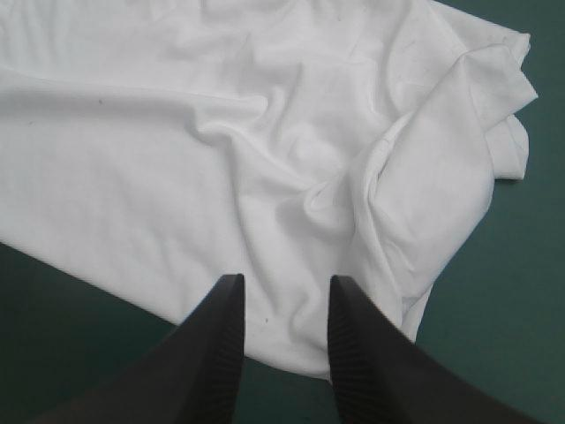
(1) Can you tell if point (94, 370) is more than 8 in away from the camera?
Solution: Yes
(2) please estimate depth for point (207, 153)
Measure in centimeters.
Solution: 34.6 cm
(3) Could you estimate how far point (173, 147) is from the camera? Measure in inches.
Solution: 13.9 in
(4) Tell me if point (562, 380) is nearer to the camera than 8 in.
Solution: No
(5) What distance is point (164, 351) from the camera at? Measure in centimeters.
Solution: 8.0 cm
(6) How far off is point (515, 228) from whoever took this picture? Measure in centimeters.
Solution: 30.2 cm
